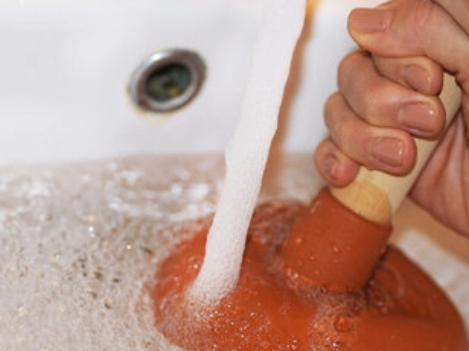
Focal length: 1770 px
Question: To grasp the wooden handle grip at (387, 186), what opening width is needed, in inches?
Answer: roughly 0.8 in

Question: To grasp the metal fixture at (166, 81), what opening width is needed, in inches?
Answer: roughly 1.4 in

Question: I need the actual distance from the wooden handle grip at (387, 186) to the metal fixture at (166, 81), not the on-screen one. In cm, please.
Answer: roughly 12.2 cm

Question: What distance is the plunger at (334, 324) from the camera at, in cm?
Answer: roughly 70.4 cm

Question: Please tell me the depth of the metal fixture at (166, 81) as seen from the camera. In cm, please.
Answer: roughly 78.0 cm

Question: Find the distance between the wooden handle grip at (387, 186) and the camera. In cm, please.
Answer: roughly 71.9 cm

